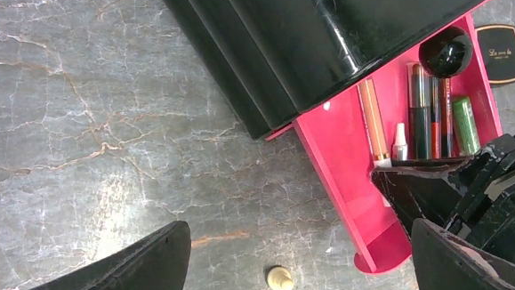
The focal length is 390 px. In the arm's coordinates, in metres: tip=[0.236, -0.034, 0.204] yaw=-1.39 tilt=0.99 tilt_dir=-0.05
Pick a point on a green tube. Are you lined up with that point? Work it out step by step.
Green tube: at (466, 133)
Where the gripper would land if lowered vertically: (228, 216)
Gap right in the picture ≈ 0.201 m
Gap up in the picture ≈ 0.071 m
Picture right, in the arm's axes = (cos(yaw), sin(yaw)) = (cos(-1.39), sin(-1.39)) = (0.180, -0.984)
Picture up, in the arm's axes = (-sin(yaw), cos(yaw)) = (0.984, 0.180)
Move = gap right · picture right + gap up · picture up = 0.201 · (0.180, -0.984) + 0.071 · (0.984, 0.180) = (0.106, -0.185) m
Goal = tip + move = (0.236, -0.034) + (0.106, -0.185) = (0.342, -0.219) m
Distance to move = √(0.106² + (-0.185)²) = 0.213 m
Lined up (within 0.02 m)? 0.213 ≥ 0.02, so no
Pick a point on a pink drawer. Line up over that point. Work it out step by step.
Pink drawer: at (330, 129)
Where the gripper would land if lowered vertically: (228, 216)
Gap right in the picture ≈ 0.068 m
Gap up in the picture ≈ 0.067 m
Picture right, in the arm's axes = (cos(yaw), sin(yaw)) = (cos(-1.39), sin(-1.39)) = (0.180, -0.984)
Picture up, in the arm's axes = (-sin(yaw), cos(yaw)) = (0.984, 0.180)
Move = gap right · picture right + gap up · picture up = 0.068 · (0.180, -0.984) + 0.067 · (0.984, 0.180) = (0.078, -0.055) m
Goal = tip + move = (0.236, -0.034) + (0.078, -0.055) = (0.314, -0.089) m
Distance to move = √(0.078² + (-0.055)²) = 0.095 m
Lined up before the move (within 0.02 m)? 0.095 ≥ 0.02, so no
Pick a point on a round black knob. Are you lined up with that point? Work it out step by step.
Round black knob: at (446, 50)
Where the gripper would land if lowered vertically: (228, 216)
Gap right in the picture ≈ 0.102 m
Gap up in the picture ≈ 0.097 m
Picture right, in the arm's axes = (cos(yaw), sin(yaw)) = (cos(-1.39), sin(-1.39)) = (0.180, -0.984)
Picture up, in the arm's axes = (-sin(yaw), cos(yaw)) = (0.984, 0.180)
Move = gap right · picture right + gap up · picture up = 0.102 · (0.180, -0.984) + 0.097 · (0.984, 0.180) = (0.114, -0.083) m
Goal = tip + move = (0.236, -0.034) + (0.114, -0.083) = (0.350, -0.117) m
Distance to move = √(0.114² + (-0.083)²) = 0.141 m
Lined up (within 0.02 m)? 0.141 ≥ 0.02, so no
